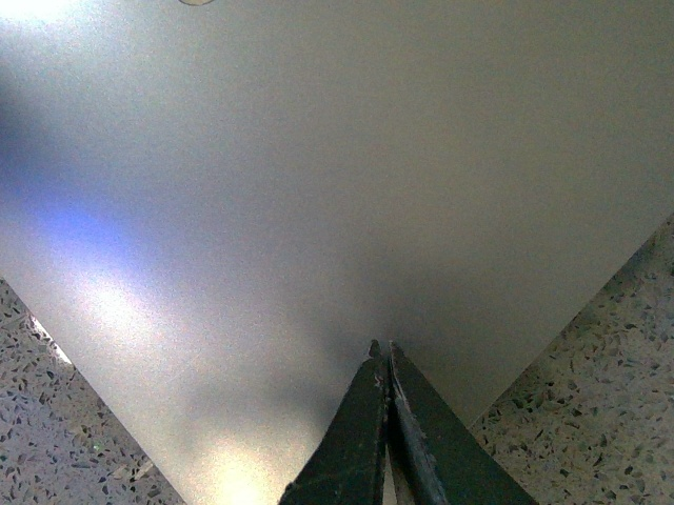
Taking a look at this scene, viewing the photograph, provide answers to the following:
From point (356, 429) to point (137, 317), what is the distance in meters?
0.08

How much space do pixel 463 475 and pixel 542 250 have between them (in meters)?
0.07

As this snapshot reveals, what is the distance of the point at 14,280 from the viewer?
0.12 m

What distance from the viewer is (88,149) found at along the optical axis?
0.12m

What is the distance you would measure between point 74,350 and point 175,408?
0.120ft

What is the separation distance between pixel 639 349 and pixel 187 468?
133mm

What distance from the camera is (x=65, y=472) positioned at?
0.12 m

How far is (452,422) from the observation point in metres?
0.07

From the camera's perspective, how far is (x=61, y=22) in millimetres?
122

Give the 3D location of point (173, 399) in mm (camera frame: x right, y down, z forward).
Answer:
(-45, 39, 114)

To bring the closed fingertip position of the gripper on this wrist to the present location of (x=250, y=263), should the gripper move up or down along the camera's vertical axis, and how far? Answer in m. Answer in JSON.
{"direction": "up", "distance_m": 0.021}

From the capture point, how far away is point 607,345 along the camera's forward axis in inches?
4.79

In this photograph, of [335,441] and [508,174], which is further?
[508,174]

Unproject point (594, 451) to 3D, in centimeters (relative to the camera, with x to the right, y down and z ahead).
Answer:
(7.3, 5.5, 11.8)

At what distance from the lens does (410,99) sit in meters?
0.12

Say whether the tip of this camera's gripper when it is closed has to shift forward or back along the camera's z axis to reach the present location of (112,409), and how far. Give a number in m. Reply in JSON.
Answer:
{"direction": "forward", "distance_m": 0.019}

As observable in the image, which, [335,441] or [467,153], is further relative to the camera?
[467,153]

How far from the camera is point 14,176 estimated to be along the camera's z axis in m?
0.12

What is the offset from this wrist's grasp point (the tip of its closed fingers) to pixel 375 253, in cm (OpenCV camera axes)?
(0.2, -2.4, 1.2)

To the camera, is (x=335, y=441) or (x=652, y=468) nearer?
(x=335, y=441)

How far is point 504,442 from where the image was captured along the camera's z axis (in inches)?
4.68

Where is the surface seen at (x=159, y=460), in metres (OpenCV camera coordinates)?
(-0.049, 0.056, 0.115)

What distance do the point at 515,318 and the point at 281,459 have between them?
73 millimetres

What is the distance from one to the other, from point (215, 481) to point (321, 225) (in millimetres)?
74

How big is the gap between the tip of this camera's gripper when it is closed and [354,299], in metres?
0.02
